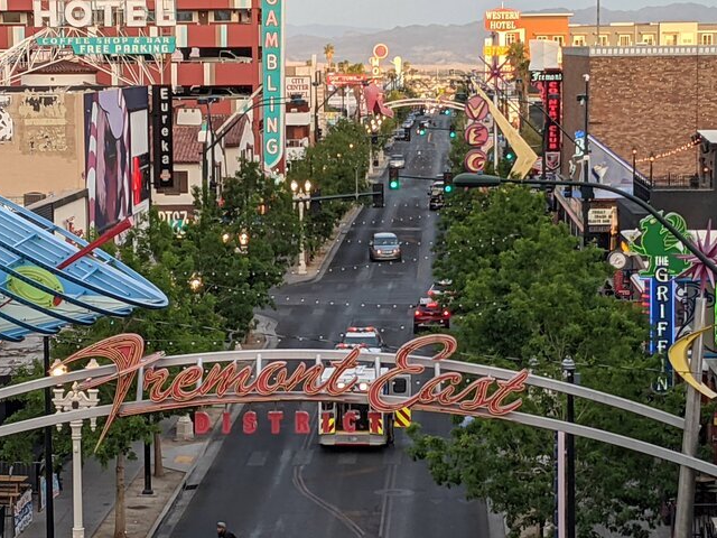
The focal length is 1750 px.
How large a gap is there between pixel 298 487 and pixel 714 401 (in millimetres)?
14212

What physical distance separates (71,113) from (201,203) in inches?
256

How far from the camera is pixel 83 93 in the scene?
6584 centimetres

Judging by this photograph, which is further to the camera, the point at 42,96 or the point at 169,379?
the point at 42,96

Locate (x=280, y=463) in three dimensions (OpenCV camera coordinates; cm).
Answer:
(-226, 564, 5059)

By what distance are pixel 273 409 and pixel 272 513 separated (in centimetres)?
1311

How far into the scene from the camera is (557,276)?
1712 inches

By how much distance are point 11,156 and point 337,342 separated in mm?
14466

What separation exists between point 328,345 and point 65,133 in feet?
42.8

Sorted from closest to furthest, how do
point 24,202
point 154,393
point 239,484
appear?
point 154,393 < point 239,484 < point 24,202

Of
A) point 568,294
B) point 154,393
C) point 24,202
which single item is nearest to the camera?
point 154,393

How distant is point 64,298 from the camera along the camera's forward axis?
1296 inches

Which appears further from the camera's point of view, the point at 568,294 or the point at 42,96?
the point at 42,96

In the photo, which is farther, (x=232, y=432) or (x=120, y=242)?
(x=120, y=242)

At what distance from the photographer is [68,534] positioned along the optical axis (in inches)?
1662

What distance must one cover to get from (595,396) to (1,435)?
35.2 feet

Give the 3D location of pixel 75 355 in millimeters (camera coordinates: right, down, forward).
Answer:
(-5152, 1581, 31762)

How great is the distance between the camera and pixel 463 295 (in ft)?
191

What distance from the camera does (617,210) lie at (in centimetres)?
7536

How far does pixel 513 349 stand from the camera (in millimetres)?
44672

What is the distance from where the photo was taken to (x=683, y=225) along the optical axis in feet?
141

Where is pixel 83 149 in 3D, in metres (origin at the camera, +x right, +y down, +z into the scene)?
(-10.44, -4.53, 66.21)

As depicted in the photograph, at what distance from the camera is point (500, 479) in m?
35.8
